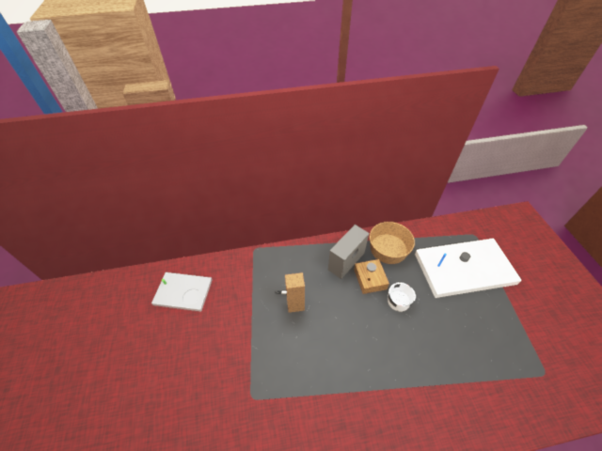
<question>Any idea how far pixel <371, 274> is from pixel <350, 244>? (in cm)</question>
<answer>approximately 9.0 cm</answer>
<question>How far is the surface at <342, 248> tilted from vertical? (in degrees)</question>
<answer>approximately 90 deg</answer>
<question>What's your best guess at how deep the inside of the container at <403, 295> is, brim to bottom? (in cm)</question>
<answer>approximately 3.2 cm</answer>
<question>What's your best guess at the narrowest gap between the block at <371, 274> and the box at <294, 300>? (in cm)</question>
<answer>approximately 14.2 cm</answer>
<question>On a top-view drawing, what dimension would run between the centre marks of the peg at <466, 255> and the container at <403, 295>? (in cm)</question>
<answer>approximately 20.7 cm</answer>
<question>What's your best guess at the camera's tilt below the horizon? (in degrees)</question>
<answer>approximately 51 deg</answer>
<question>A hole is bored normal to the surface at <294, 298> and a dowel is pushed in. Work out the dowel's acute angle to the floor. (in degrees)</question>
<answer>approximately 0 deg</answer>
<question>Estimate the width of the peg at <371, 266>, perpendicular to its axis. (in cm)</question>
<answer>approximately 2.3 cm</answer>
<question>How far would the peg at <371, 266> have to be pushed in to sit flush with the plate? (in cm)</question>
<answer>approximately 0.7 cm</answer>
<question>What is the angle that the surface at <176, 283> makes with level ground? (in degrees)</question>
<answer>approximately 0 deg</answer>
